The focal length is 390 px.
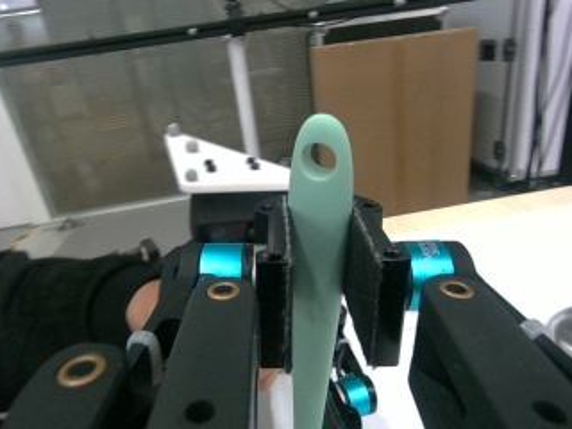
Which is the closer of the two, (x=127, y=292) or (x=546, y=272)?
(x=127, y=292)

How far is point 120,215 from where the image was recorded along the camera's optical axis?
260.8cm

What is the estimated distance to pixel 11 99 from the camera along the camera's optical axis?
2284mm

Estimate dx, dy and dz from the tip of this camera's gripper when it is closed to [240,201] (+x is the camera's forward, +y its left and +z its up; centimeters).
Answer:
(6.7, 2.7, 1.3)

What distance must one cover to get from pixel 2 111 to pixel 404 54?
7.610 feet

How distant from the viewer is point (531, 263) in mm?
483

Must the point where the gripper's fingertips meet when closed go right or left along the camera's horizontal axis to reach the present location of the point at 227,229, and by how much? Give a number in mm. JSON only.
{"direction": "left", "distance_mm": 33}

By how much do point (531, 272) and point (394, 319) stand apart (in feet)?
1.559

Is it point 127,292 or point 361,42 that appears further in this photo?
point 361,42

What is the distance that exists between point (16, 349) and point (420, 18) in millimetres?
2099

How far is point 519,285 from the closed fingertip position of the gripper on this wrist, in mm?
433

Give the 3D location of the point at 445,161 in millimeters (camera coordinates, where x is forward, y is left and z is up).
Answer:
(1959, -798, 264)

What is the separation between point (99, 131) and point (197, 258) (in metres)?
2.680

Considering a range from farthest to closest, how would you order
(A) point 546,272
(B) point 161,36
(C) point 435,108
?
(C) point 435,108 → (B) point 161,36 → (A) point 546,272

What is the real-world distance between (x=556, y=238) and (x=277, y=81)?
7.188 feet

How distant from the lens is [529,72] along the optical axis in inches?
72.84

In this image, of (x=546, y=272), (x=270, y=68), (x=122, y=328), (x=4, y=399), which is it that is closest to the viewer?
(x=122, y=328)

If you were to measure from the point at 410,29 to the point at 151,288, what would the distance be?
6.529ft

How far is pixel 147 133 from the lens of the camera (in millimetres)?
2505

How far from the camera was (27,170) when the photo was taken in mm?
2438

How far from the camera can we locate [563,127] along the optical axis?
4.248ft

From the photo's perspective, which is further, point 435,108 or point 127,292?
point 435,108

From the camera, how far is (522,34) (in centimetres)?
185.7

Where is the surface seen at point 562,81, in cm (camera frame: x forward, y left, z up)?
(126.2, -88.7, 42.9)

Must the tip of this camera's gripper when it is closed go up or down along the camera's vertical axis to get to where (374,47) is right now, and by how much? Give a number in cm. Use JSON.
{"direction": "up", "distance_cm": 74.2}

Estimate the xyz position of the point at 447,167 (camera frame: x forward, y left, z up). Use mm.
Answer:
(1972, -812, 239)

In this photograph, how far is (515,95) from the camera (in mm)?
1953
